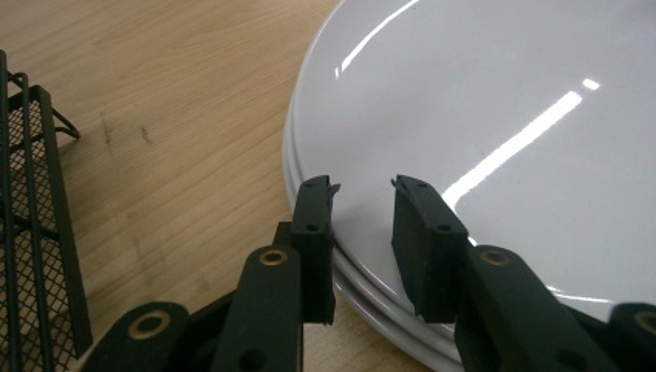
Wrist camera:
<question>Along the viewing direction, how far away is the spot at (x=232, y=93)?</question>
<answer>19.4 cm</answer>
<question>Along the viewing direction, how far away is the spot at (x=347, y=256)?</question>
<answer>10.1 cm</answer>
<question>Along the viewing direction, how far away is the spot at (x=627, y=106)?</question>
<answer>13.5 cm</answer>
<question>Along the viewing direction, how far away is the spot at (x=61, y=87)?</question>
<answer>22.7 cm</answer>
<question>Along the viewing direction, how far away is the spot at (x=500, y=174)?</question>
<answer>12.4 cm</answer>
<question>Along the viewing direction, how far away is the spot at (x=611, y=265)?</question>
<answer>9.6 cm</answer>
